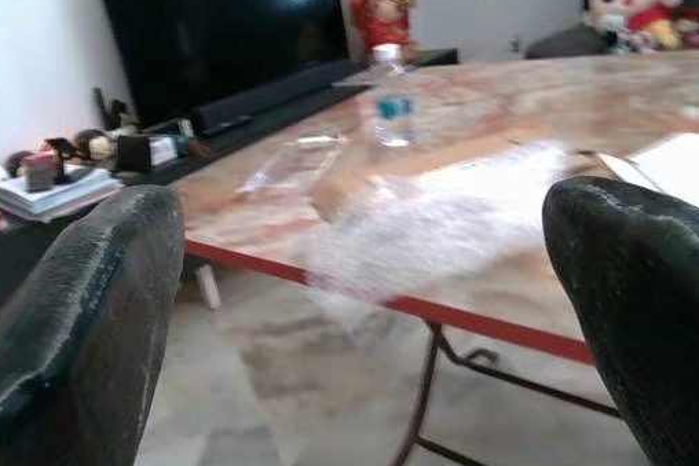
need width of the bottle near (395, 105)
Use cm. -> 4.5 cm
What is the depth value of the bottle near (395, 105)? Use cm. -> 74.2 cm
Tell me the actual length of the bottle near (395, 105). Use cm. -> 13.5 cm
